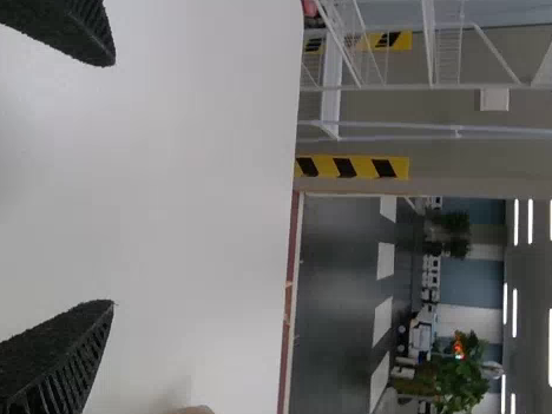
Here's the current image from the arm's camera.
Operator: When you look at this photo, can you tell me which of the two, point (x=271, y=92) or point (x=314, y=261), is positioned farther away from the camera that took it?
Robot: Point (x=314, y=261) is more distant.
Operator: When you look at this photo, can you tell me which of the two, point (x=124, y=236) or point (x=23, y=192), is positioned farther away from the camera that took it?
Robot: Point (x=124, y=236) is more distant.
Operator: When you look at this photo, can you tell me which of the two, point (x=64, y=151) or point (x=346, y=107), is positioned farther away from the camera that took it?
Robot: Point (x=346, y=107) is more distant.
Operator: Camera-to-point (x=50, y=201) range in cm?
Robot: Roughly 24.9 cm.
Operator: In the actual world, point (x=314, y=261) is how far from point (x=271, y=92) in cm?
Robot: About 318.3 cm.
